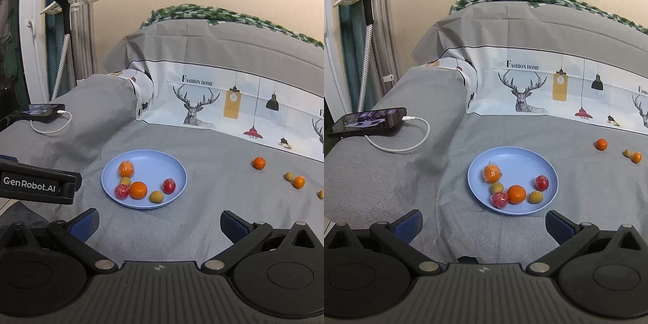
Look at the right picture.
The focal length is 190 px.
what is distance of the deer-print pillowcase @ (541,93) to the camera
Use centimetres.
69.2 cm
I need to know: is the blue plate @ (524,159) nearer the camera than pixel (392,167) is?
no
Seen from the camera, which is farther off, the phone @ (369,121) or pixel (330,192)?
the phone @ (369,121)
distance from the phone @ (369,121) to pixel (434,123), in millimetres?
129 mm
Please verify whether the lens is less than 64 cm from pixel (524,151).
yes
